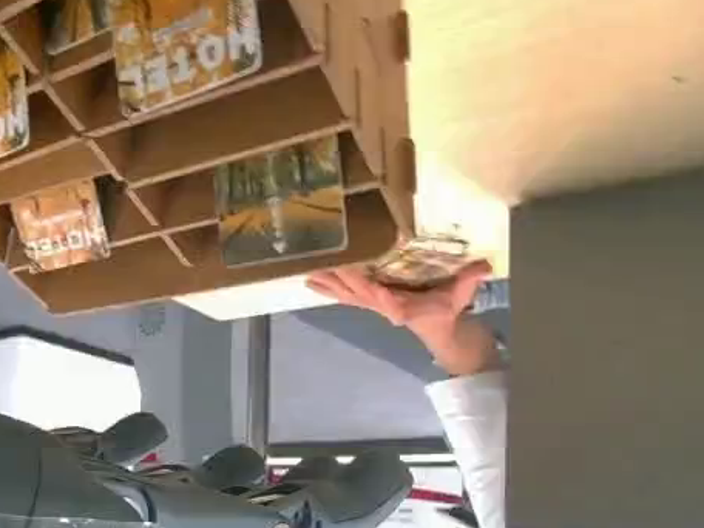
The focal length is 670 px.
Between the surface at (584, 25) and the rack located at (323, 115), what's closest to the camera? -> the rack located at (323, 115)
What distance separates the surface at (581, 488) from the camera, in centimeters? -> 39 centimeters
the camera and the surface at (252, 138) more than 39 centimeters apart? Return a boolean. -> false
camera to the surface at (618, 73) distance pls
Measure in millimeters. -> 386 millimeters
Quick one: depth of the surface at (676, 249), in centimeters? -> 46 centimeters
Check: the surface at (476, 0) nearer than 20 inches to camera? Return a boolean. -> true
